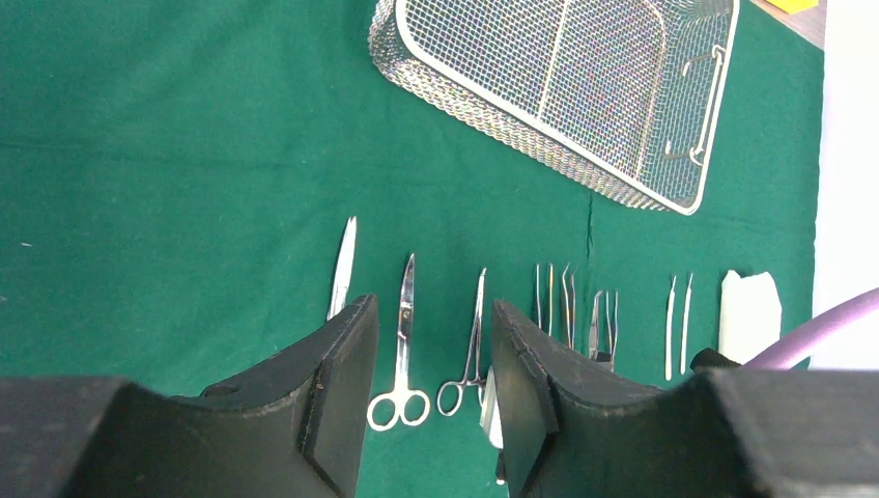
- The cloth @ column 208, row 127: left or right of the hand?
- I'd say left.
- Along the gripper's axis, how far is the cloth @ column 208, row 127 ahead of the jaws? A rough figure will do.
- 150 mm along the approach axis.
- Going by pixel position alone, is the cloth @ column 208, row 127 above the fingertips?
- Yes.
